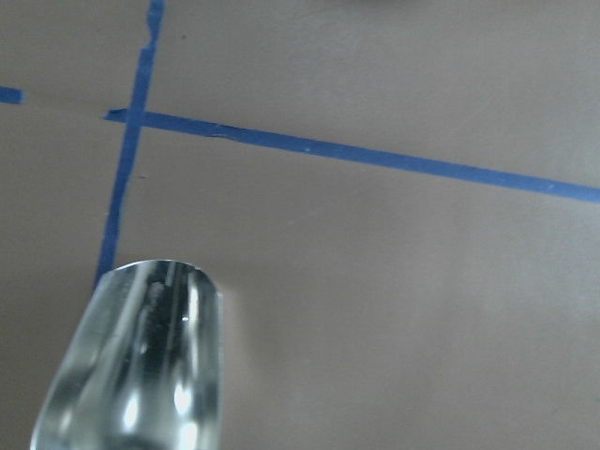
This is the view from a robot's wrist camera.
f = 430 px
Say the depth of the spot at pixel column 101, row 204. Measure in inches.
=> Roughly 11.0 inches.
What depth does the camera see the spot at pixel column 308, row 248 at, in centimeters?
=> Roughly 28.7 centimeters.
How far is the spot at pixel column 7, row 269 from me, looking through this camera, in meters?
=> Roughly 0.273 meters.
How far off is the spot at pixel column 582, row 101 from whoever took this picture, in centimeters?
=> Roughly 30.4 centimeters.
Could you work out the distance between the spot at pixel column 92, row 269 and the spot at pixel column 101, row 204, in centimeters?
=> Roughly 4.2 centimeters.
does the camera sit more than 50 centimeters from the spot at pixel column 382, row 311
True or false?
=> False.
